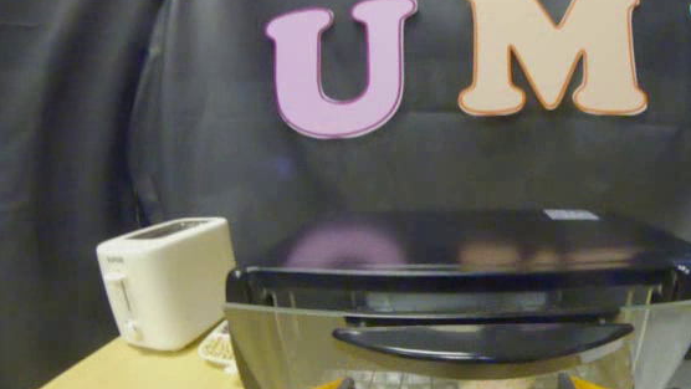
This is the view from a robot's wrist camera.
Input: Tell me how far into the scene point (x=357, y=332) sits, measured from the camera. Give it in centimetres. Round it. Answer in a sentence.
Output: It's about 18cm away.
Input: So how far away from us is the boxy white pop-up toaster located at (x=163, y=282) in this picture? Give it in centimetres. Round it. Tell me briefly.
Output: About 47cm from the camera.
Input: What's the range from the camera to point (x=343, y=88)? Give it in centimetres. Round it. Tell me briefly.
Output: About 75cm.
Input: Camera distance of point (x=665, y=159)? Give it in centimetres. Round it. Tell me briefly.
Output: About 58cm.
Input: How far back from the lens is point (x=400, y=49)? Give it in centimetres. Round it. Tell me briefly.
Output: Depth: 70cm.
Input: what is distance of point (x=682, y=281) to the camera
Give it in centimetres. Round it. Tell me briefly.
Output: Roughly 17cm from the viewpoint.
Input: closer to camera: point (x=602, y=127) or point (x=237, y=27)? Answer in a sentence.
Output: It's point (x=602, y=127).
